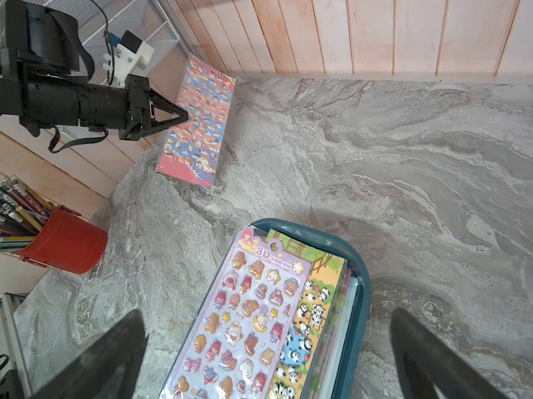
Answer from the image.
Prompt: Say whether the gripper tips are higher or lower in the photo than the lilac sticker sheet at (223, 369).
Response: Higher

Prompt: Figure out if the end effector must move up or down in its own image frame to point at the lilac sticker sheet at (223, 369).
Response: Down

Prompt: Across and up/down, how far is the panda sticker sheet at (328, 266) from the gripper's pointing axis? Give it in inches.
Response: Right by 2.5 inches; down by 4.1 inches

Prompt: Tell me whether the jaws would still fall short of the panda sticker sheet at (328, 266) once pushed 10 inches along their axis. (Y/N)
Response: N

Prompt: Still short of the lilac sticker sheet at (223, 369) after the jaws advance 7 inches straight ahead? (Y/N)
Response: N

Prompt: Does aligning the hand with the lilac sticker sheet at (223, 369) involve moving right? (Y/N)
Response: N

